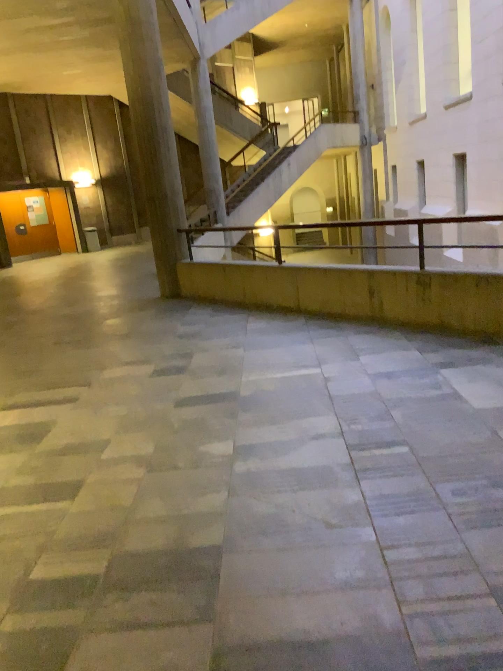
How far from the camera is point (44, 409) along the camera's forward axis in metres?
3.98

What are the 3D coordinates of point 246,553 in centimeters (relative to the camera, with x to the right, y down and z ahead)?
(-2, 86, 213)

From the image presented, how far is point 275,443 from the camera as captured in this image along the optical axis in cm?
302

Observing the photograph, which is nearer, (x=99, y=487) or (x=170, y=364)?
(x=99, y=487)

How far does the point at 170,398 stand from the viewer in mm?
3889

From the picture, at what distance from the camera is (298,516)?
91.8 inches

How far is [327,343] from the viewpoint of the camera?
15.3 feet

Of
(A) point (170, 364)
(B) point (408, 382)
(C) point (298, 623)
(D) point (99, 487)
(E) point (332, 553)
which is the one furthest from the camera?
(A) point (170, 364)

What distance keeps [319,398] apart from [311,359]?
788mm

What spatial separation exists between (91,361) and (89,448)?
186 cm

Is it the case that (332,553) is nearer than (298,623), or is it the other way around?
(298,623)

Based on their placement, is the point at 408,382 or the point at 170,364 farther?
the point at 170,364

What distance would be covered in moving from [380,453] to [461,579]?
93cm

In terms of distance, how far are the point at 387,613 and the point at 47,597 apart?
121 centimetres

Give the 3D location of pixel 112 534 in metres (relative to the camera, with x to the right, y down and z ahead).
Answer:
(-0.59, 0.88, 2.36)

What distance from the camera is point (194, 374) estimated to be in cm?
432

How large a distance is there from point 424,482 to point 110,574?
138 centimetres

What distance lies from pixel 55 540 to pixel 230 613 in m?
0.94

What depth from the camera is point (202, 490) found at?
2.63 meters

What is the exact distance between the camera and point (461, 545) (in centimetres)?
204

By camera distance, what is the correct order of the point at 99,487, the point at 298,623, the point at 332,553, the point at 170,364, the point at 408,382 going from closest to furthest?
the point at 298,623 → the point at 332,553 → the point at 99,487 → the point at 408,382 → the point at 170,364

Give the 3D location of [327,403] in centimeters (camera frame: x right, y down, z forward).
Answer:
(48, 47, 346)

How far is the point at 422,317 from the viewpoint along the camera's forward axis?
4.84 m
